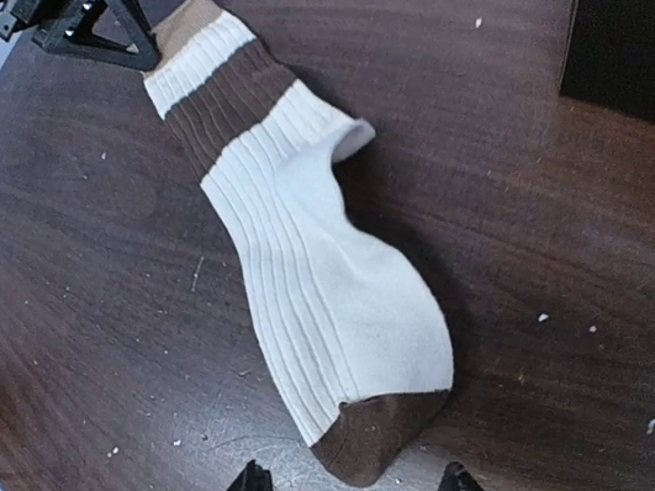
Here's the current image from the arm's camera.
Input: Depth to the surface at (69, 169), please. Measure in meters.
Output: Its depth is about 0.276 m.
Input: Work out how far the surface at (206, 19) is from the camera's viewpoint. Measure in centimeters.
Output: Estimated at 25.3 cm.
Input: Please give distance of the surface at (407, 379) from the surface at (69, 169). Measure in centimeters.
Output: Just about 28.3 cm.
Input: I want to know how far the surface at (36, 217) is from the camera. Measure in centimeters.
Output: Looks like 28.0 cm.
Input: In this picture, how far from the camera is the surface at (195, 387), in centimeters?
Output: I'd estimate 19.1 cm.
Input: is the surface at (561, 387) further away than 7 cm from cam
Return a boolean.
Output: True
